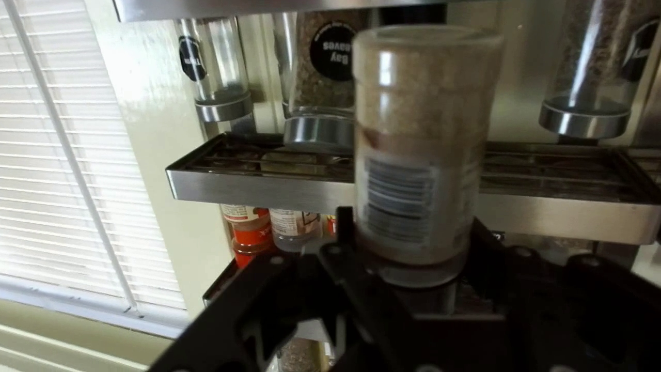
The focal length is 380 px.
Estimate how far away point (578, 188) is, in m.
0.23
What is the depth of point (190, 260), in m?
0.42
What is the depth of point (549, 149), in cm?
27.5
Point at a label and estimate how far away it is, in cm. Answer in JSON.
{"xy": [333, 36], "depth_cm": 19.6}
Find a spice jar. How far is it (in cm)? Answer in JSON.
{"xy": [425, 65], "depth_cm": 9.9}
